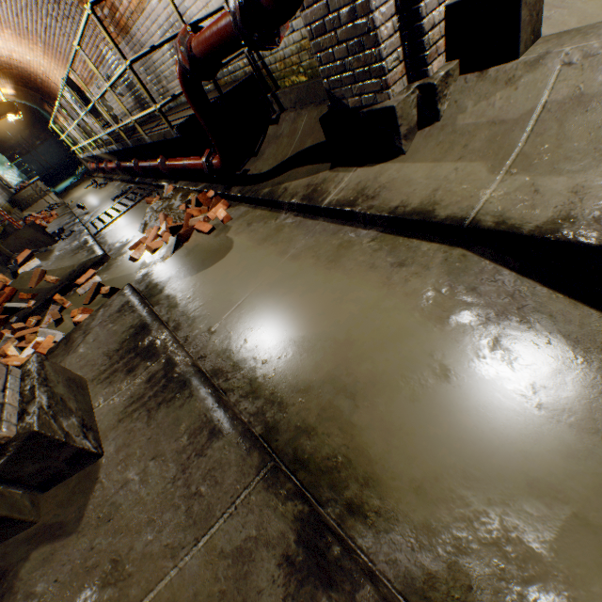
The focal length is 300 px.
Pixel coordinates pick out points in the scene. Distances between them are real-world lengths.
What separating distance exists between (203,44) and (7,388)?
2.70 meters

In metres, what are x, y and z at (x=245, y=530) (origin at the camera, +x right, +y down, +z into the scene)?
(-0.22, 0.90, 1.18)

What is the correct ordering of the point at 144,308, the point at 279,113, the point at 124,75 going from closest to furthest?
the point at 144,308 < the point at 279,113 < the point at 124,75

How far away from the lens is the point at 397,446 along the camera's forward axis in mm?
1349

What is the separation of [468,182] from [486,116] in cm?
60

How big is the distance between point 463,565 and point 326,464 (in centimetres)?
59

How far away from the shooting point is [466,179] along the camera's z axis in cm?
202

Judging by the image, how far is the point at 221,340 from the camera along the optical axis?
2.24m

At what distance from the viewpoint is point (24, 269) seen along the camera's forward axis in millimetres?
4922

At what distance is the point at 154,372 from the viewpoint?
210 cm

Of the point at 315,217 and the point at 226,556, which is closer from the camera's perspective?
the point at 226,556

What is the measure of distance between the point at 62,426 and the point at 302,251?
1.94 metres

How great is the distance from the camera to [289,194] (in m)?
3.13

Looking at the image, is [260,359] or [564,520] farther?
[260,359]

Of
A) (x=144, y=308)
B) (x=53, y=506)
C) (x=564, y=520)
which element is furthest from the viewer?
(x=144, y=308)

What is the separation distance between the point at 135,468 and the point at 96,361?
1.26 m

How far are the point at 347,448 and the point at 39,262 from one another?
5958 mm

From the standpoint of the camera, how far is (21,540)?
137cm

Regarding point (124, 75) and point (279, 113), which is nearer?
point (279, 113)

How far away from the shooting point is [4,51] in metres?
10.2

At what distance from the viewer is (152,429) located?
173 cm

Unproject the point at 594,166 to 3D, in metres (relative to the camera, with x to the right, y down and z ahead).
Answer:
(1.56, -0.72, 1.60)

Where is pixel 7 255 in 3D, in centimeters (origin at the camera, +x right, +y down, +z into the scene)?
(-574, -89, 588)
